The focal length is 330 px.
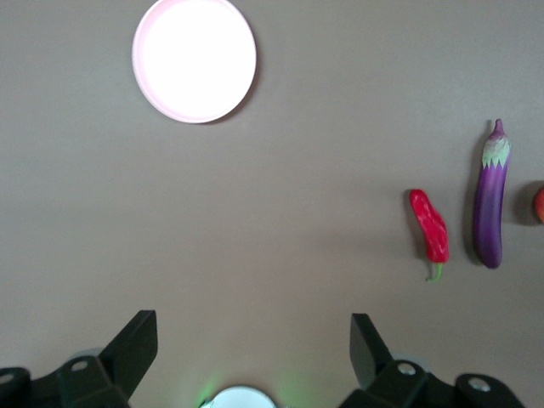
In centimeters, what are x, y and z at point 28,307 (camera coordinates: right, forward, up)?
(-50.3, 66.7, -20.4)

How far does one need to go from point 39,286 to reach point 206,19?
599mm

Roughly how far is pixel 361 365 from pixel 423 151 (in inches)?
19.66

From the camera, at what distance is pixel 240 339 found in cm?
65.3

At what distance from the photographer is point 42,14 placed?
1.770 ft

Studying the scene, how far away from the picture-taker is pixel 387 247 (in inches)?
23.34

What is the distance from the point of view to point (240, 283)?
62.5cm

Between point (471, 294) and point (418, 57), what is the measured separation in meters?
0.429

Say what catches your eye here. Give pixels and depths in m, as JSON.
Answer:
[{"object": "pink plate", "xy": [193, 59], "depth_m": 0.531}]

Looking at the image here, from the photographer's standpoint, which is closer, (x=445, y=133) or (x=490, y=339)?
(x=445, y=133)

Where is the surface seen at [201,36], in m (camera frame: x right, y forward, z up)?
(-0.117, 0.522, 0.274)

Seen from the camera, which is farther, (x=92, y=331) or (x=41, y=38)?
(x=92, y=331)

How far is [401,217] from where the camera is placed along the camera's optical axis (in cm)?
57.9

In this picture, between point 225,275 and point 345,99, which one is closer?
point 345,99

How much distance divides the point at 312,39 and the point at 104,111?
37.2cm

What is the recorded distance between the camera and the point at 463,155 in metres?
0.550

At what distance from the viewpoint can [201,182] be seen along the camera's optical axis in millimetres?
586

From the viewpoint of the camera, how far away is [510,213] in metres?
0.567
